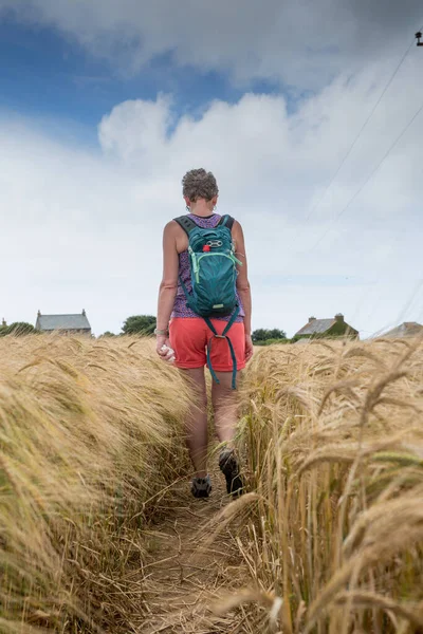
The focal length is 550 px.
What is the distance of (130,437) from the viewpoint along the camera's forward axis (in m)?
2.43

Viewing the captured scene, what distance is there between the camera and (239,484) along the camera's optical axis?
293cm

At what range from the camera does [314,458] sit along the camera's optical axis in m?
1.02

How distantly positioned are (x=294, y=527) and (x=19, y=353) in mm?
2123

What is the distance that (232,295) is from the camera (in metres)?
3.02

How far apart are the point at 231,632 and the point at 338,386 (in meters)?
1.10

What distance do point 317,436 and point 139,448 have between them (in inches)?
61.9

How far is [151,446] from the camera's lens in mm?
3141

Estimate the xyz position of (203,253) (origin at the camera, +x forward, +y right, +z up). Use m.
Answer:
(3.01, -0.04, 0.35)

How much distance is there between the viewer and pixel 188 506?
3.37 m

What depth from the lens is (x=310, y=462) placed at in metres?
1.03

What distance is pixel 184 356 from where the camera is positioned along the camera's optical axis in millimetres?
3207

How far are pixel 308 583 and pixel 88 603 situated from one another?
1.01m

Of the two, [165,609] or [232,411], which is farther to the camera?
[232,411]

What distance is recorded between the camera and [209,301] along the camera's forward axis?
2988mm

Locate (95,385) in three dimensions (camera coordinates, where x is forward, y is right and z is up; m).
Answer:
(2.29, -0.48, -0.28)

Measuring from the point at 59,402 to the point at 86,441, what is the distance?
6.0 inches

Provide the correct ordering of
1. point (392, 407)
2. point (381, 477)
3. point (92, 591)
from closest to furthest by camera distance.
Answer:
1. point (381, 477)
2. point (392, 407)
3. point (92, 591)

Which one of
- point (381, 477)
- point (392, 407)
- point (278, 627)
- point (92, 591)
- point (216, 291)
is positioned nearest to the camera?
point (381, 477)

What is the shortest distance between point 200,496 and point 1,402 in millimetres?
2110

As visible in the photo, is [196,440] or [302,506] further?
[196,440]

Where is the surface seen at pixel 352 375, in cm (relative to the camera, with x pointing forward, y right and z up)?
(150, 38, -16)
